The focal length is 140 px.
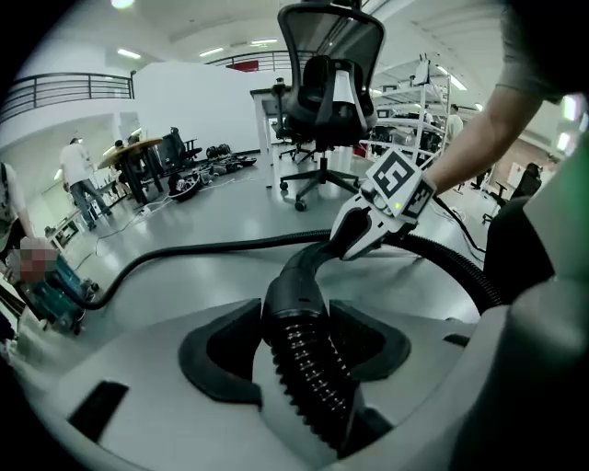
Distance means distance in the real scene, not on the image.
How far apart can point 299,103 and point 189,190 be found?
1264 millimetres

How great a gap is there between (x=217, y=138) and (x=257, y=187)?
3422 millimetres

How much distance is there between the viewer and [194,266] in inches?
20.83

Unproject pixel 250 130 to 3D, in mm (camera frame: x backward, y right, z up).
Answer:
(-3284, -1214, 2867)

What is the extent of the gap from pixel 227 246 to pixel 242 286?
0.206m

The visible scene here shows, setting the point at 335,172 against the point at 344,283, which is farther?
the point at 335,172

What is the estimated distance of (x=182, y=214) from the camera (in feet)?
3.021

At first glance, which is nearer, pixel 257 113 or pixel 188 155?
pixel 257 113

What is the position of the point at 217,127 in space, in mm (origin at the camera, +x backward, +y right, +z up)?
(-2982, -2092, 2880)

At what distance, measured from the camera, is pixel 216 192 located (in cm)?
122.3

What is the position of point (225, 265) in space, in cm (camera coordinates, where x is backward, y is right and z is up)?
(-53.2, -28.1, -13.6)

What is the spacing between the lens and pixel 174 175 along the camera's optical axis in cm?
115.8

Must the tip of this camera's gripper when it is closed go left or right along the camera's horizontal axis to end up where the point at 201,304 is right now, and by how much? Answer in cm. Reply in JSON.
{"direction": "left", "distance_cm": 33.0}

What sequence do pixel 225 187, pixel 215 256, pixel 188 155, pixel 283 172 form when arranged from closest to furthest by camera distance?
pixel 215 256, pixel 225 187, pixel 283 172, pixel 188 155

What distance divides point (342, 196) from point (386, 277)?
692mm

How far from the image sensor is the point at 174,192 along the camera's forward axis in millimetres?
1154

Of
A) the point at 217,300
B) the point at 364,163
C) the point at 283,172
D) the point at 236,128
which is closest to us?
the point at 217,300

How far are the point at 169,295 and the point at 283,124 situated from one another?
1065mm

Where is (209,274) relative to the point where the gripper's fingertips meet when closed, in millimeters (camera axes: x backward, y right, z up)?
(-386, -348, -116)

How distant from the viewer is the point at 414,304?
1.121 feet

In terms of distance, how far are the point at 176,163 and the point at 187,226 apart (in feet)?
11.537

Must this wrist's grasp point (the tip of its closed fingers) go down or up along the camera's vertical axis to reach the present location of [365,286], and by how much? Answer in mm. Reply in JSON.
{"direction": "down", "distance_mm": 130}

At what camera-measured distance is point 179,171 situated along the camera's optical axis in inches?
113.85

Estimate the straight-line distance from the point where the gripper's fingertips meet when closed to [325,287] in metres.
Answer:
0.364

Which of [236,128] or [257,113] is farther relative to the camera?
[236,128]

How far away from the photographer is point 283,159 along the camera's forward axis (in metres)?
2.395

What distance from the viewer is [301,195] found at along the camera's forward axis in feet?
2.642
